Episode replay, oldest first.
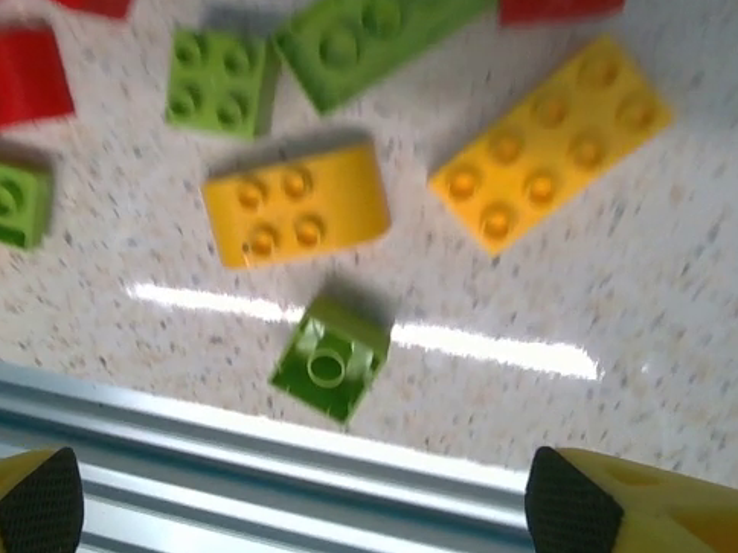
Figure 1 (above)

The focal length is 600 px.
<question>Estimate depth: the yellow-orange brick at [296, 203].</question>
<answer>19.4 cm</answer>
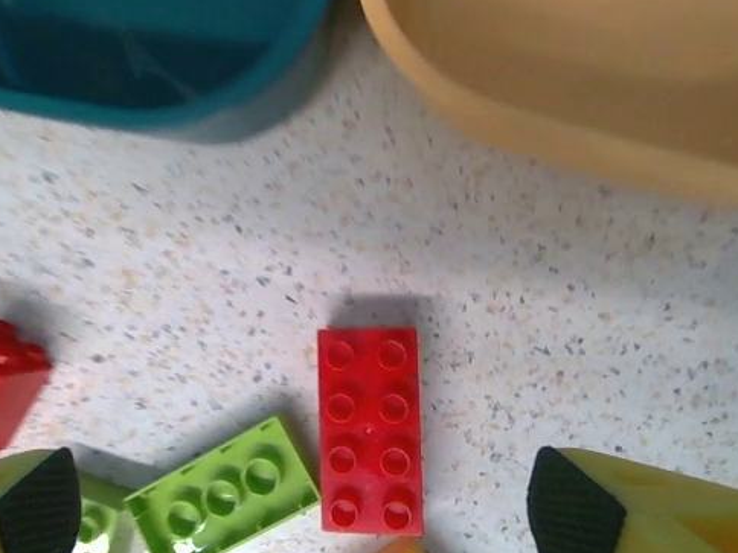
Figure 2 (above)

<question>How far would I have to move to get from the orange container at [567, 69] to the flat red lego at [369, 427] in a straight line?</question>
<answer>13.4 cm</answer>
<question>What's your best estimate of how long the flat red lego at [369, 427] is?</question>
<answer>6.3 cm</answer>
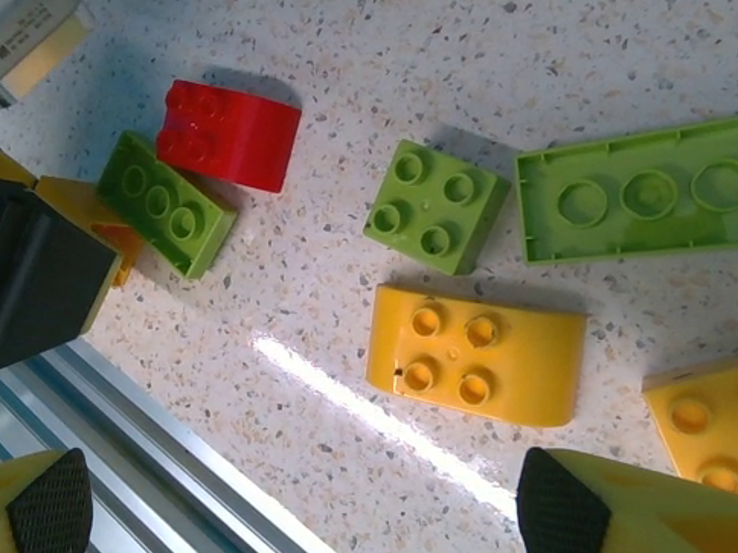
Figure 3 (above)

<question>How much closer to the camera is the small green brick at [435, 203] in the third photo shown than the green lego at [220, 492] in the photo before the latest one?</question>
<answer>3.1 cm</answer>
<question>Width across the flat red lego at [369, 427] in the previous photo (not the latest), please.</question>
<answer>3.2 cm</answer>
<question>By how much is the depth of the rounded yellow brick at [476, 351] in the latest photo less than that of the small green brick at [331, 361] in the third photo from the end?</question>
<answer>4.0 cm</answer>
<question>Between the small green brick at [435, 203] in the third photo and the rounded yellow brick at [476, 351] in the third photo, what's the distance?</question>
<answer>4.3 cm</answer>
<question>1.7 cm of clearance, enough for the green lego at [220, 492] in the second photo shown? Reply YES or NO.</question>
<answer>NO</answer>
